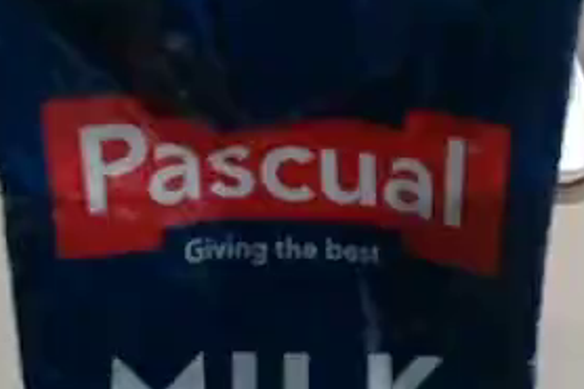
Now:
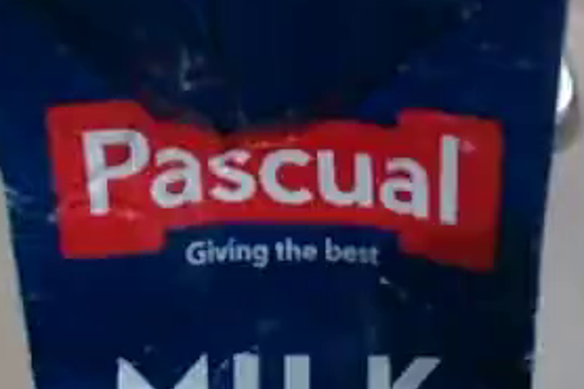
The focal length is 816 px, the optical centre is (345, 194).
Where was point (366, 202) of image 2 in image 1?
moved
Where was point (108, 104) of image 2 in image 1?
moved
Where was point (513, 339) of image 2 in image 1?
on the gripper
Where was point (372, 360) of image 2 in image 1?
moved
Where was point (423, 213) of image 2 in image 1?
moved
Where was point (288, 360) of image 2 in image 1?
moved
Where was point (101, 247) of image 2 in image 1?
moved
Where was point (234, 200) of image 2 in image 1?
moved
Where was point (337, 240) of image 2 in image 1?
moved
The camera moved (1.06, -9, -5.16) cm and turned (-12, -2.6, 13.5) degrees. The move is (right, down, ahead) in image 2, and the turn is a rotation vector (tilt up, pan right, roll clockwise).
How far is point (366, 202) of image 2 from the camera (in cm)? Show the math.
Match in image 1: it moved, so can't triangulate
Estimated depth ≈ 8.2 cm
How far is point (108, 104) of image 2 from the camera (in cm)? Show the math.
Match in image 1: it moved, so can't triangulate
Estimated depth ≈ 8.0 cm
